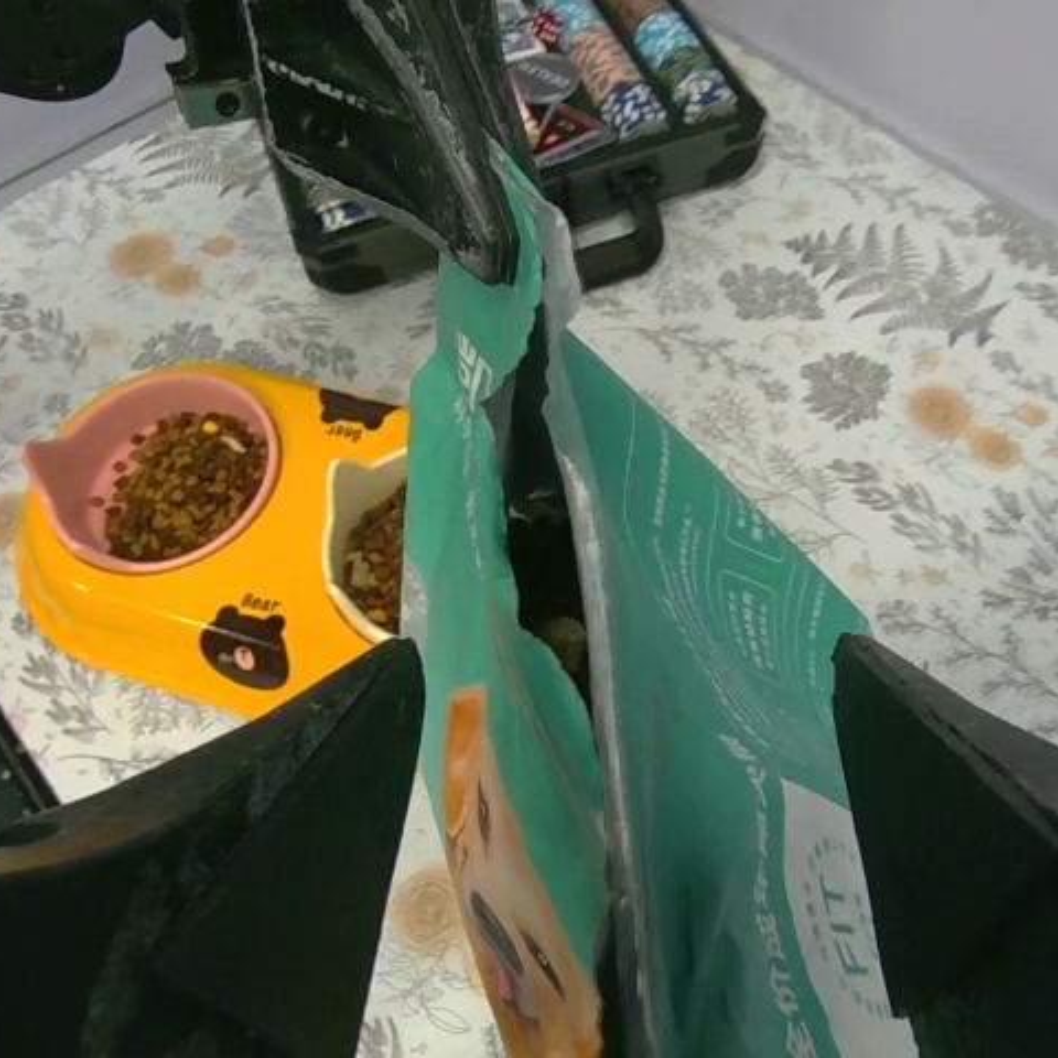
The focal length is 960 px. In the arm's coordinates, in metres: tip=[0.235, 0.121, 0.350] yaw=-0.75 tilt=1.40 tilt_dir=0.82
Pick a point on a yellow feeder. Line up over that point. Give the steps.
Yellow feeder: at (228, 622)
Where the gripper would land: (647, 948)
Error right in the image ≈ -0.214 m
Error up in the image ≈ 0.151 m
Image right, in the arm's axes = (cos(yaw), sin(yaw)) = (cos(-0.75), sin(-0.75)) = (0.732, -0.682)
Image up, in the arm's axes = (-sin(yaw), cos(yaw)) = (0.682, 0.732)
Move = error right × image right + error up × image up = -0.214 × (0.732, -0.682) + 0.151 × (0.682, 0.732) = (-0.054, 0.256) m
Target = tip + move = (0.235, 0.121) + (-0.054, 0.256) = (0.181, 0.377) m
Length of the move = √((-0.054)² + 0.256²) = 0.262 m
Lined up before moving (within 0.02 m)? 0.262 ≥ 0.02, so no
